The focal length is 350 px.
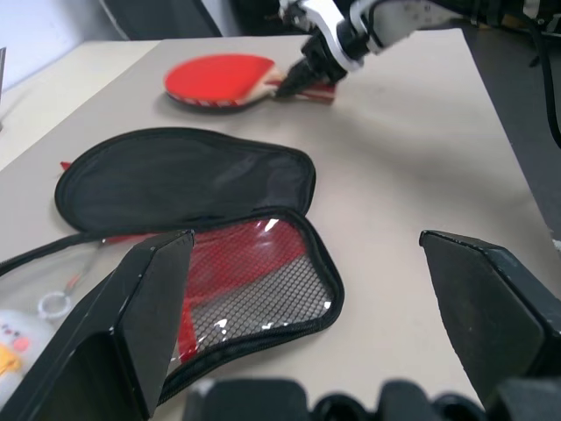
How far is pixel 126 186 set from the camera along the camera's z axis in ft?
1.17

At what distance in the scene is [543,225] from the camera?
10.99 inches

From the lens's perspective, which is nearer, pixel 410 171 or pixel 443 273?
pixel 443 273

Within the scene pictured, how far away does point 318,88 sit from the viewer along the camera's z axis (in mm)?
446

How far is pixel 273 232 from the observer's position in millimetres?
282

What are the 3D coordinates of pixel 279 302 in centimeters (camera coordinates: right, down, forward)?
(-0.1, 6.3, 24.2)

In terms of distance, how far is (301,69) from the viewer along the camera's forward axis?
42.7cm

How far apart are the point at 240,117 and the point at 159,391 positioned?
40.8 cm

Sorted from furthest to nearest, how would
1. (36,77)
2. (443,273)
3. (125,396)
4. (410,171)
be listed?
(36,77) → (410,171) → (443,273) → (125,396)

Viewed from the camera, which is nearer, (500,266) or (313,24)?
(500,266)

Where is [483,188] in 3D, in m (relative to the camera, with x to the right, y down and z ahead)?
(0.185, -0.022, 0.316)

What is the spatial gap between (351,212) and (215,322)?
0.493 feet

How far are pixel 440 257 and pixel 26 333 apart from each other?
0.25 metres

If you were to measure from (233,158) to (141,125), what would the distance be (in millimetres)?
165

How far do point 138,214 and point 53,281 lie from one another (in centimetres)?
8.7

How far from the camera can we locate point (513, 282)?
6.6 cm

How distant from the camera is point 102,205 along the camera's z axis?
33.8cm

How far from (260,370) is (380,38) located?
1.119 feet

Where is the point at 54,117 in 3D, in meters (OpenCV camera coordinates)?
(-0.331, -0.138, 0.503)

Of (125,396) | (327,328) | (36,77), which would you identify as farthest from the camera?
(36,77)

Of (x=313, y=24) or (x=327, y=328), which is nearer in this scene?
(x=327, y=328)

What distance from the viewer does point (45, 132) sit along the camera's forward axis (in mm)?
472

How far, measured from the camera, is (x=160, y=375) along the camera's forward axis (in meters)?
0.07
